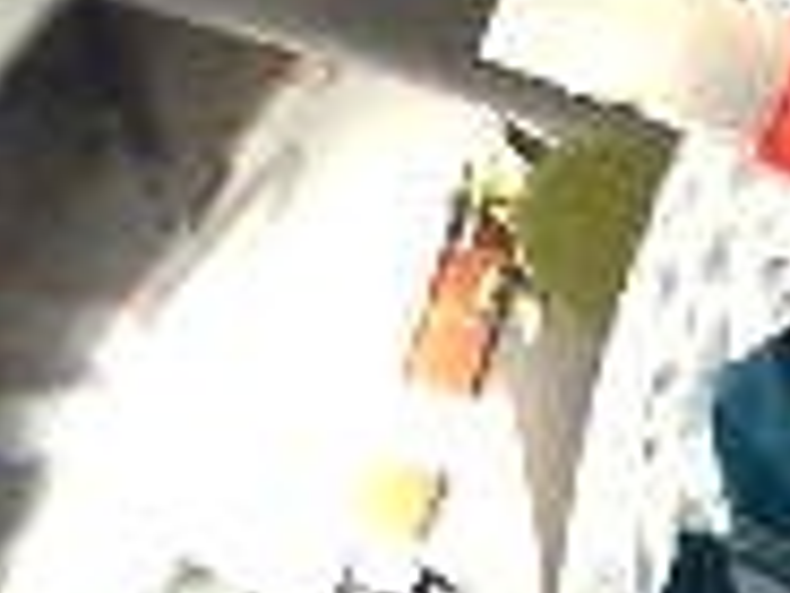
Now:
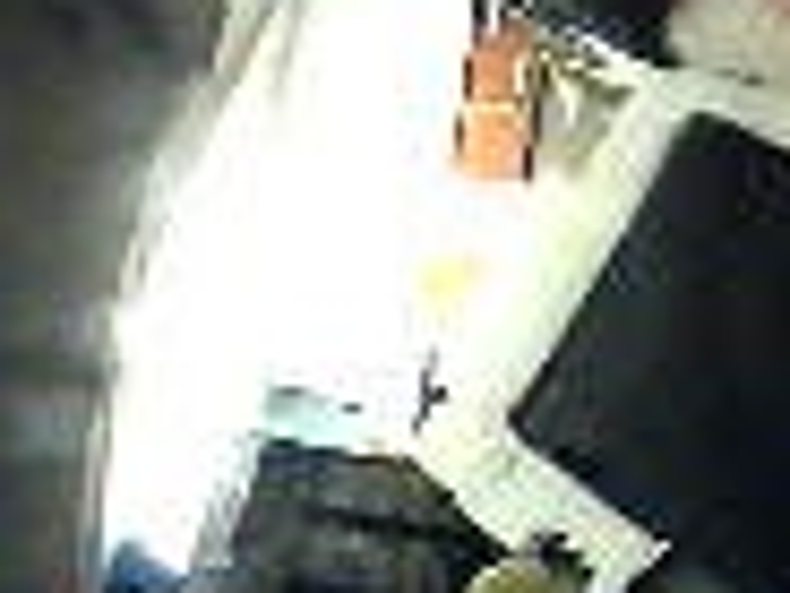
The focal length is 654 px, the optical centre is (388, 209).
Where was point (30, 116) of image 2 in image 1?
[35, 224]
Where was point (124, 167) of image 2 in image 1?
[102, 297]
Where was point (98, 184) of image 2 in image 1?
[76, 306]
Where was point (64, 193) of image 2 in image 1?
[44, 305]
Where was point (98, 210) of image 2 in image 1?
[69, 330]
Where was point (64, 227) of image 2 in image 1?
[34, 337]
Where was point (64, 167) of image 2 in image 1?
[51, 280]
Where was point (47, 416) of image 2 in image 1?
out of view
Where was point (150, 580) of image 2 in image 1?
out of view
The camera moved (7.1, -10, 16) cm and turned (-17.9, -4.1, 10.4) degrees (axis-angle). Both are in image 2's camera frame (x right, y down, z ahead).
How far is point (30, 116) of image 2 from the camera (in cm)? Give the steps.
Match in image 1: (35, 224)
Lens distortion: too large to triangulate
Estimated depth: about 201.0 cm
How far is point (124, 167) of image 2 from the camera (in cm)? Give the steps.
Match in image 1: (102, 297)
Lens distortion: too large to triangulate
Estimated depth: about 260.7 cm
